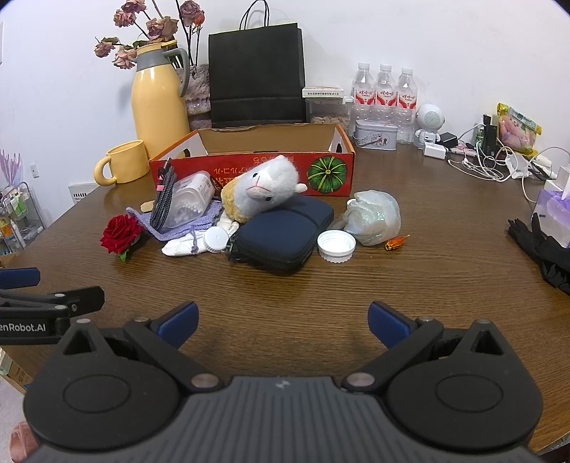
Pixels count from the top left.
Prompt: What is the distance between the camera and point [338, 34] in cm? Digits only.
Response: 57.4

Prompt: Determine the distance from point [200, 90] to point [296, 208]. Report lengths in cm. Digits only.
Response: 56.0

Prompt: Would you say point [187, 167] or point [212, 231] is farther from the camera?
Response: point [187, 167]

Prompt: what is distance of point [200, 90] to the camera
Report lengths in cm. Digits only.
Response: 63.4

